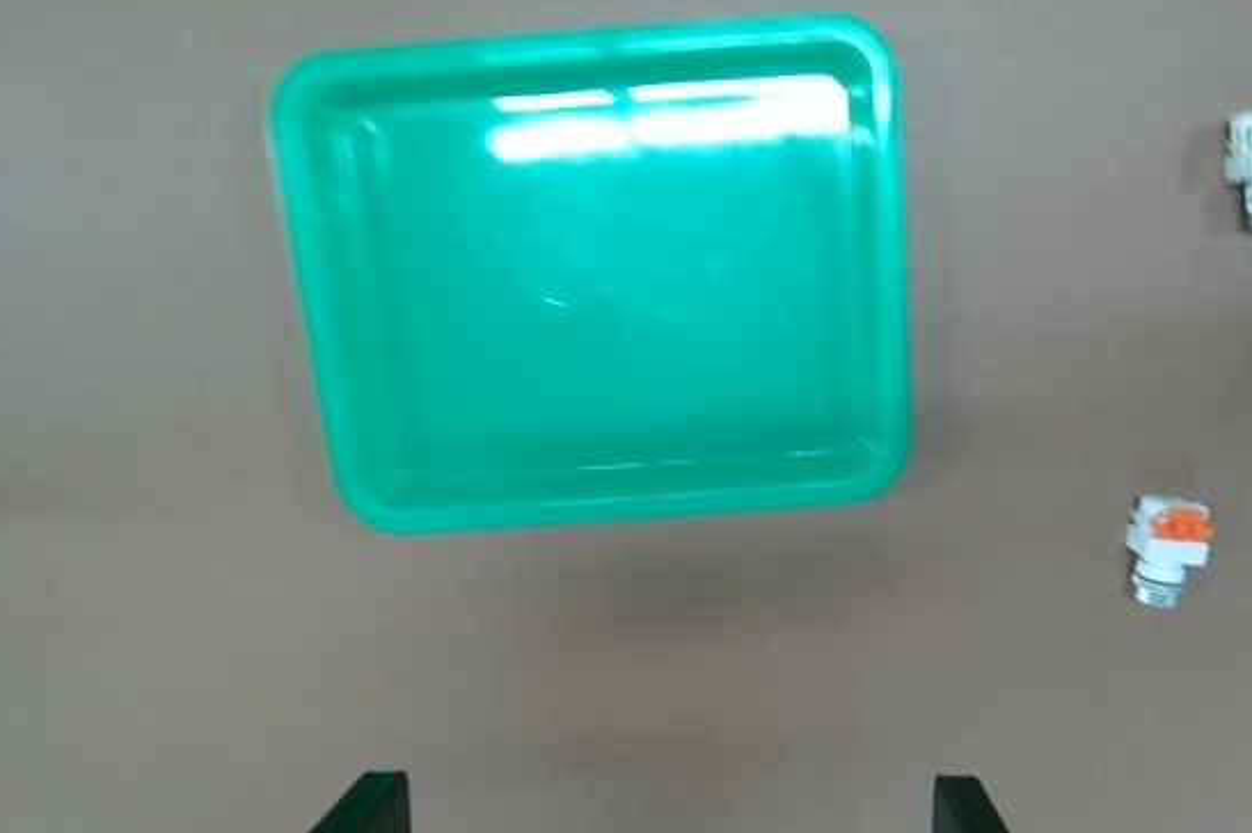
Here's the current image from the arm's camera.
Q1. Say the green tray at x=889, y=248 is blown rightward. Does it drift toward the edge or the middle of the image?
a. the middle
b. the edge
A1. b

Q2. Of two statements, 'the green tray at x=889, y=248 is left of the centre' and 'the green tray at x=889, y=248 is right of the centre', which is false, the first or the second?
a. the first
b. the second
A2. a

